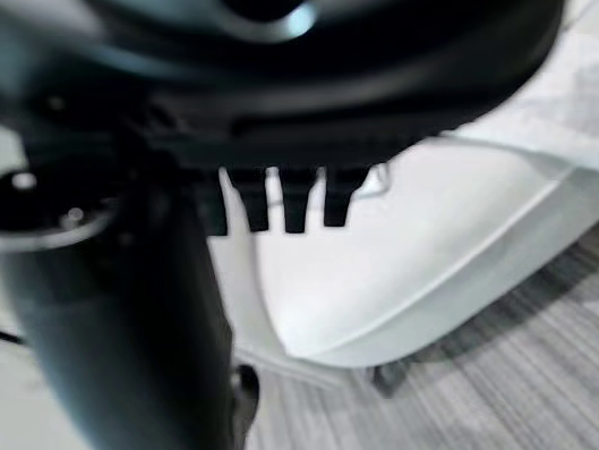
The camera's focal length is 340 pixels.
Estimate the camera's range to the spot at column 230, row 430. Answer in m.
0.095
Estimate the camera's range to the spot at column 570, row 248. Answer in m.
0.586
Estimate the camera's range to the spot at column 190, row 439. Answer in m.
0.082
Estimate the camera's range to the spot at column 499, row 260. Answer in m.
0.414
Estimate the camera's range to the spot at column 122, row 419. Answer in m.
0.071
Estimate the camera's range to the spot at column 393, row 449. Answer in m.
0.659
